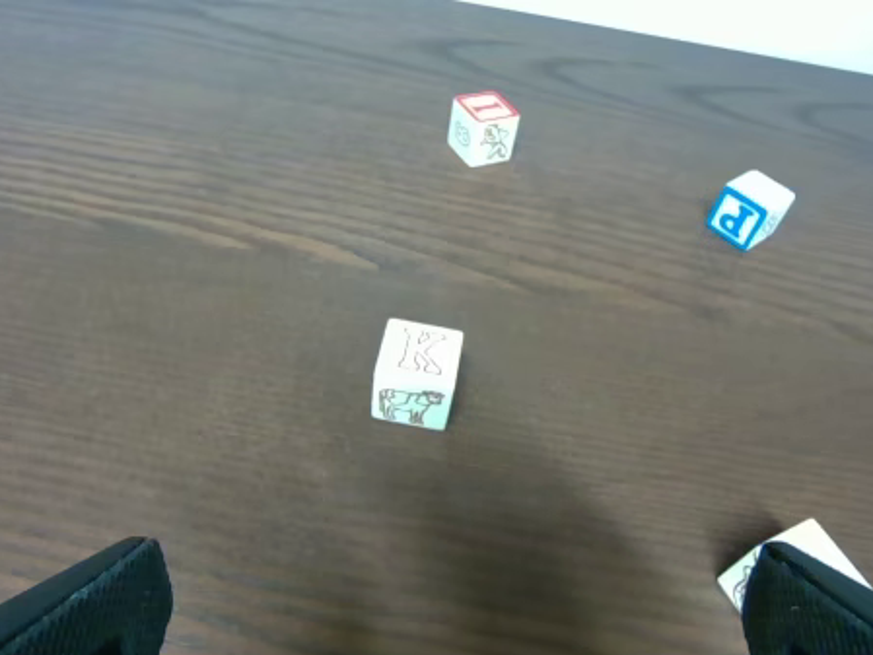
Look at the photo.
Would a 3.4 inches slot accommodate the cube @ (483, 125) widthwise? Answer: Yes.
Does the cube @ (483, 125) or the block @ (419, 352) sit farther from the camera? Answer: The cube.
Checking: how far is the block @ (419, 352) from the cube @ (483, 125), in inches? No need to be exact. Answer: 7 inches.
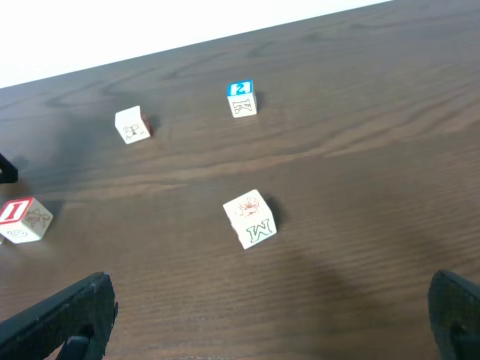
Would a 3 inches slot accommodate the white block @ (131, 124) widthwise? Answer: Yes.
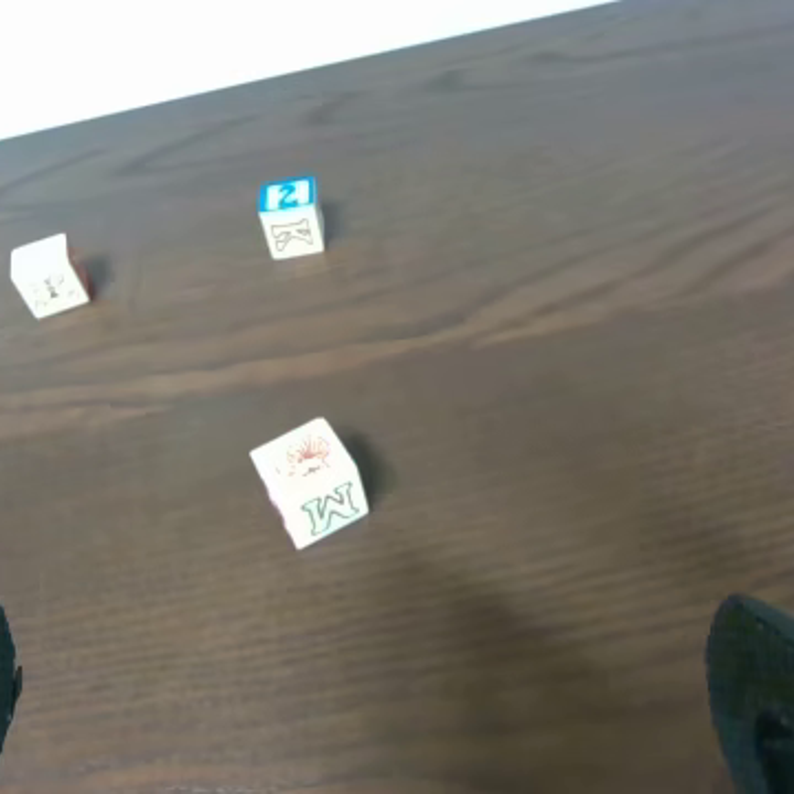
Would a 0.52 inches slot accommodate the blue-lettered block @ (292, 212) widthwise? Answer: No.
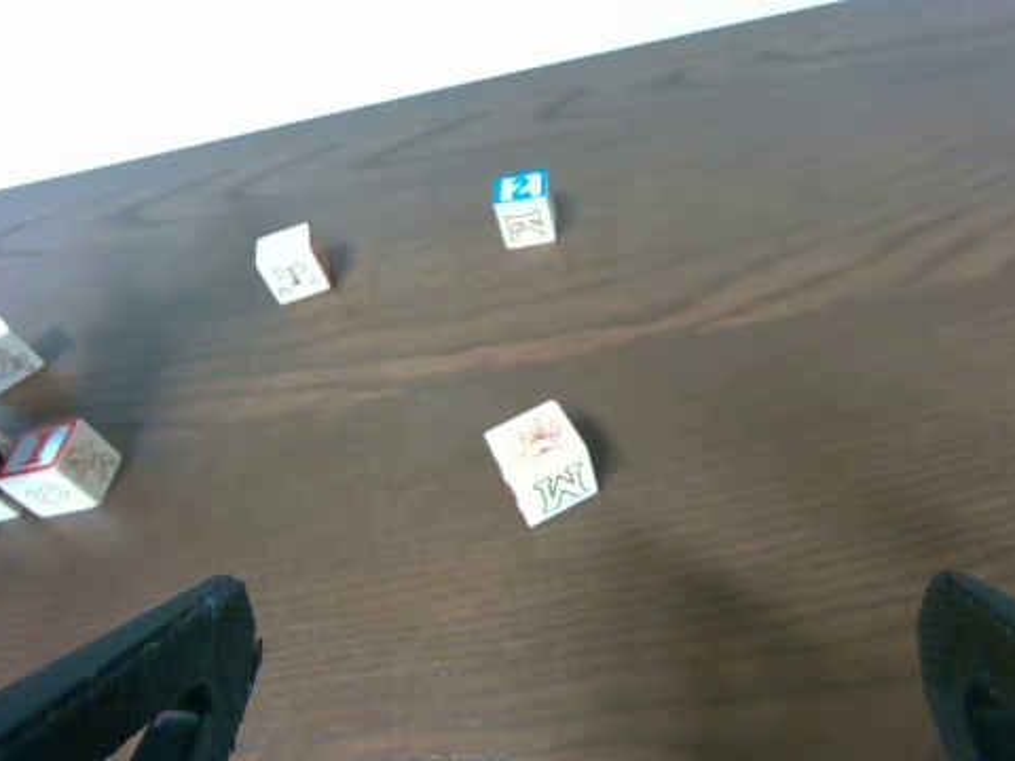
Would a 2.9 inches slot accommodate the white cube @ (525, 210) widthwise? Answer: Yes.
